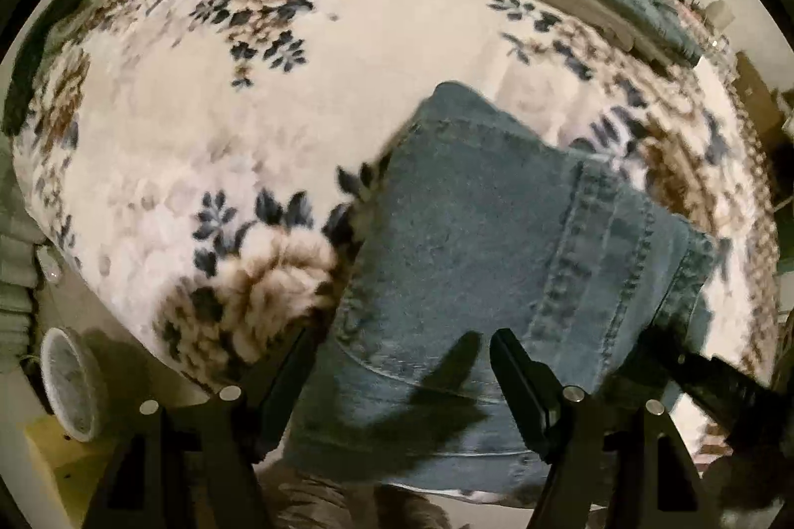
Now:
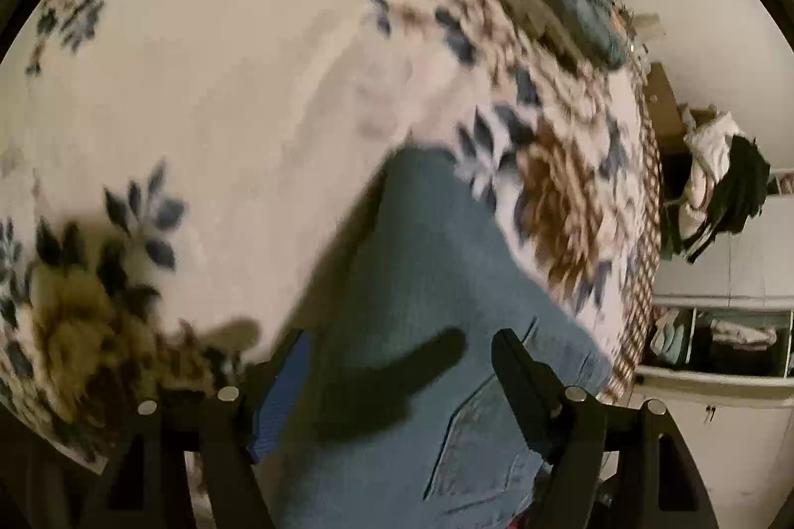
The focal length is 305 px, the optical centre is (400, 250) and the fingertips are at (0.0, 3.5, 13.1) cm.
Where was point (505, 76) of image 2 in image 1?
[613, 85]
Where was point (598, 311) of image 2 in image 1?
[726, 286]
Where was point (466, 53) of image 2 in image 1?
[583, 72]
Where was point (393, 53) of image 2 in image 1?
[536, 76]
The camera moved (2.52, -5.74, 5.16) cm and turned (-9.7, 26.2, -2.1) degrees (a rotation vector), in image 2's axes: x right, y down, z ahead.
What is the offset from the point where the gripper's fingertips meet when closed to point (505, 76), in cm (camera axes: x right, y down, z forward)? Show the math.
In image 1: (613, 85)
Lens distortion: too large to triangulate
Depth ~ 19.8 cm
Right of the camera ~ 8.1 cm
Down from the camera ~ -13.5 cm
From the fingertips = (right, down, depth) - fingertips = (8.1, -13.5, 19.8) - (0.0, 3.5, 13.1) = (8.1, -17.0, 6.7) cm
Between the fingers? no
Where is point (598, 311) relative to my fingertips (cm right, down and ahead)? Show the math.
In image 1: (726, 286)
Lens distortion: too large to triangulate
Depth ~ 26.9 cm
Right of the camera ~ 21.1 cm
Down from the camera ~ 6.4 cm
From the fingertips = (right, down, depth) - fingertips = (21.1, 6.4, 26.9) - (0.0, 3.5, 13.1) = (21.1, 2.9, 13.8) cm
Between the fingers? no
